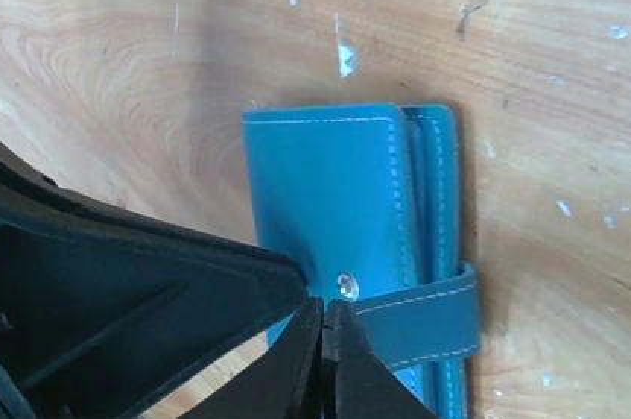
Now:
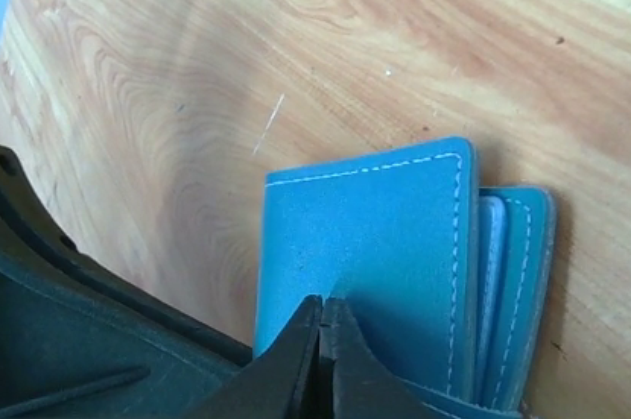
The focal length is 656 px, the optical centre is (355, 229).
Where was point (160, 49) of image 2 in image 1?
[70, 11]
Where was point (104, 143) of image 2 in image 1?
[52, 111]
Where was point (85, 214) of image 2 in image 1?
[58, 177]
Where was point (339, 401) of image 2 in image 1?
on the gripper
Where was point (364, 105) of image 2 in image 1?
out of view
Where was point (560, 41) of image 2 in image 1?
out of view
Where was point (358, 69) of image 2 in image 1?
out of view
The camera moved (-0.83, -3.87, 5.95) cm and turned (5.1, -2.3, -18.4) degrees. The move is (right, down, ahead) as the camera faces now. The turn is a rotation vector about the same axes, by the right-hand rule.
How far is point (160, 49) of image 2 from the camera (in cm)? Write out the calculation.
Same point in image 1: (70, 11)
Lens distortion: small
Corrected for the turn = (70, 11) rotated by (-5.1, 2.3, 18.4) degrees = (178, 5)
Parallax in y = 5 - 49 = -44 px
Pixels from centre = 5 - 229 = -224 px
Depth = (focal length * move down - pixels from centre * move ahead) / parallax = (656 * (-3.87) - (-224) * 5.95) / (-44) = (-2538.72 - (-1332.8)) / (-44) = -1205.92 / (-44) = 27.4 cm
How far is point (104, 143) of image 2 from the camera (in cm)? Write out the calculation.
Same point in image 1: (52, 111)
Lens distortion: small
Corrected for the turn = (52, 111) rotated by (-5.1, 2.3, 18.4) degrees = (129, 89)
Parallax in y = 89 - 143 = -54 px
Pixels from centre = 89 - 229 = -140 px
Depth = (focal length * move down - pixels from centre * move ahead) / parallax = (656 * (-3.87) - (-140) * 5.95) / (-54) = (-2538.72 - (-833)) / (-54) = -1705.72 / (-54) = 31.6 cm
